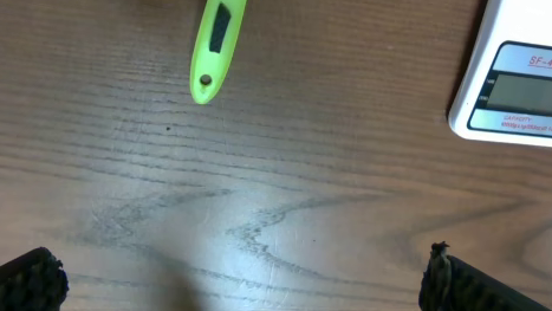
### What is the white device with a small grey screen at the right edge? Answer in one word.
Scale

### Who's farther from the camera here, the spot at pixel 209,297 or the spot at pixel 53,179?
The spot at pixel 209,297

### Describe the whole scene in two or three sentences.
A brown wood-grain surface fills most of the view and is largely empty. A bright green handle with a black inset and a hole near its end comes in from the top, and part of a white electronic device is at the upper right. Two black gripper fingers show at the lower left and lower right.

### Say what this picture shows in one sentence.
A wood-grain surface is seen from above, with a bright green handle and part of a white device on it, and black gripper tips in the lower corners.

